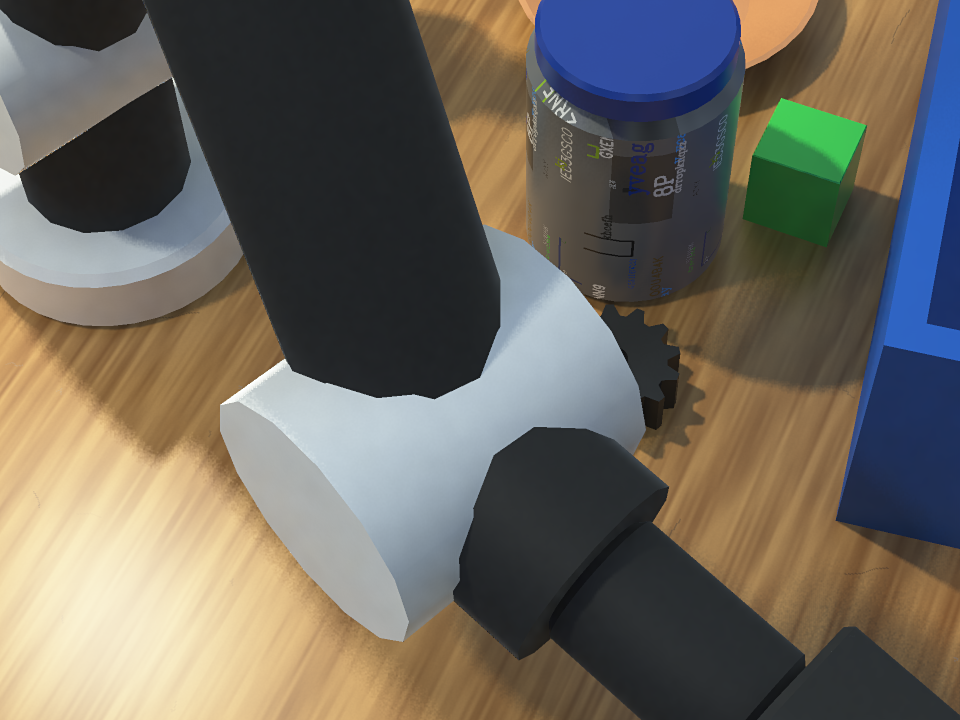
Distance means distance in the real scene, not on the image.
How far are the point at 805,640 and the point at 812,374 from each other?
0.12m

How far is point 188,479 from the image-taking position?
29.47 inches

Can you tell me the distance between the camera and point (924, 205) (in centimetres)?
66.7

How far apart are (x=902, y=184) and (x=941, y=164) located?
149mm

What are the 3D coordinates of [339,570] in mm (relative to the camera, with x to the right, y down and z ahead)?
(-45, 67, 591)

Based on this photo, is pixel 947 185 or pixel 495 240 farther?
pixel 947 185

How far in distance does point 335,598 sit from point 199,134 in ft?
0.55

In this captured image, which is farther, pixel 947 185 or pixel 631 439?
pixel 947 185

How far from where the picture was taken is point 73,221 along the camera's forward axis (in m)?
0.77

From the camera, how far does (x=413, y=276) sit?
54.1cm

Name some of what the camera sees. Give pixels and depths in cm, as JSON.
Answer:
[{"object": "jar", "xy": [631, 140], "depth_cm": 70.3}]

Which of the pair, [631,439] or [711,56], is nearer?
[631,439]

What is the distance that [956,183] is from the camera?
2.704 ft

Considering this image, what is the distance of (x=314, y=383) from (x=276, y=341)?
22.9cm

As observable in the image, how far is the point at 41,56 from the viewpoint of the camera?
670 mm

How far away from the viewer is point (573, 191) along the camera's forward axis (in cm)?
73.9

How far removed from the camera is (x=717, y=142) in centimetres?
72.4

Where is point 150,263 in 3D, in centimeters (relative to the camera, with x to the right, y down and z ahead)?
(-13.6, -4.0, 76.7)
